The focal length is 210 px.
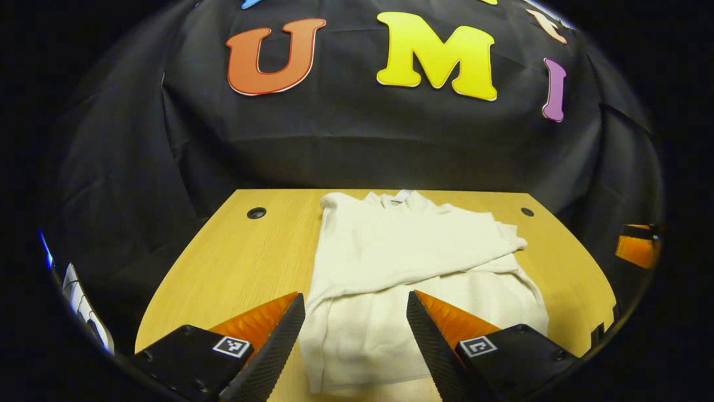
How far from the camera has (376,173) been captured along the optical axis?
58.6 cm

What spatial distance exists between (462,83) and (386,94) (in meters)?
0.206

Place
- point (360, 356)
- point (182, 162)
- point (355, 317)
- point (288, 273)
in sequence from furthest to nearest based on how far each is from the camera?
point (182, 162) > point (288, 273) > point (355, 317) > point (360, 356)

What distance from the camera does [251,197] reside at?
0.555 metres

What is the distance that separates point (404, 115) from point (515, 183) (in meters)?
0.479

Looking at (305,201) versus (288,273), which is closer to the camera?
(288,273)

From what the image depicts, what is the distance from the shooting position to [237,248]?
0.363 meters

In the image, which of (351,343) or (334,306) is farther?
(334,306)

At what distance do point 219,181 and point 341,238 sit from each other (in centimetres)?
52.7

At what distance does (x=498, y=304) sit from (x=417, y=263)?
158 millimetres

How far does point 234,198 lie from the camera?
546 mm

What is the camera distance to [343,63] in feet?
1.356

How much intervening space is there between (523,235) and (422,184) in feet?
1.112

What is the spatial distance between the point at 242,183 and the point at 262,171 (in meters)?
0.101

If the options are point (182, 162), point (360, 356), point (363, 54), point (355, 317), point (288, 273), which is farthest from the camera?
point (182, 162)

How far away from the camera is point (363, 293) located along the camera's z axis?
0.267 m

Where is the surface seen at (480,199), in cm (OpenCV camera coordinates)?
(38.3, -1.1, 57.4)

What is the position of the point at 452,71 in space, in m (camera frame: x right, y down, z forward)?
(0.238, -0.376, 0.396)

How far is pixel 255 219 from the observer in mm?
458

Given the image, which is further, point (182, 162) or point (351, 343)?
point (182, 162)

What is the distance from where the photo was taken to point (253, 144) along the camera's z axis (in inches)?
20.84

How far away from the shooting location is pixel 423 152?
1.782 ft

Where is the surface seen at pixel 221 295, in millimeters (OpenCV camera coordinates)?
(-222, 171, 257)
